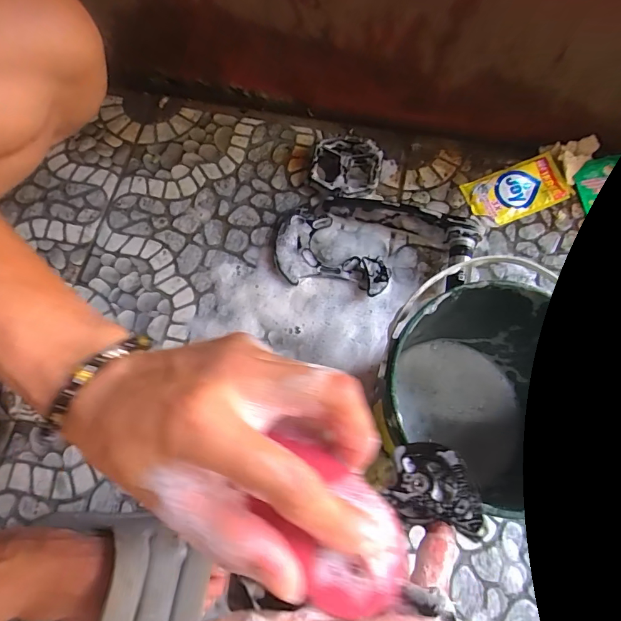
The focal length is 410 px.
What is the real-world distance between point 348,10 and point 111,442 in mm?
519

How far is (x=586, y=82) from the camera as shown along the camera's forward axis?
0.51 metres

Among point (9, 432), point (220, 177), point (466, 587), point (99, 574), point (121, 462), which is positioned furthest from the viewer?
point (220, 177)

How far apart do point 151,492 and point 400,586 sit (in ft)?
0.38

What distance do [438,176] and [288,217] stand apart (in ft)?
0.75

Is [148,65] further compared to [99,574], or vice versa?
[148,65]

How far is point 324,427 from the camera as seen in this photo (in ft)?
0.70

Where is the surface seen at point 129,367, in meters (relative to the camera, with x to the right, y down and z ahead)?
(-0.090, 0.028, 0.205)

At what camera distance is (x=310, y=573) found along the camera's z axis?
0.574 ft

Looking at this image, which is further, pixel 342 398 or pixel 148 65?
pixel 148 65

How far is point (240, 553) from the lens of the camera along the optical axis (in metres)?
0.17

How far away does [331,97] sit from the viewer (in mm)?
620

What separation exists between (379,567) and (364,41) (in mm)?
566

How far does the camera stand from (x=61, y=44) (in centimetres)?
34.9

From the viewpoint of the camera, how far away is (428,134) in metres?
0.63

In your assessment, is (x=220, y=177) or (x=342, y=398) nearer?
(x=342, y=398)

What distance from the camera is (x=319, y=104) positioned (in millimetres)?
637

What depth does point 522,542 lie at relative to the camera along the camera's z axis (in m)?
0.44

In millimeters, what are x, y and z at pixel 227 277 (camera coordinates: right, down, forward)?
(-112, -45, 556)

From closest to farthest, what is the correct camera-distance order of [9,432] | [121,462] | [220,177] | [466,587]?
[121,462] < [466,587] < [9,432] < [220,177]

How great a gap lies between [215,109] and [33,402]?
574mm

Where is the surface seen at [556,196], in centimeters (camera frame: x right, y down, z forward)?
(34.1, -15.8, 57.2)

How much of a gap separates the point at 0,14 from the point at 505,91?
1.787ft
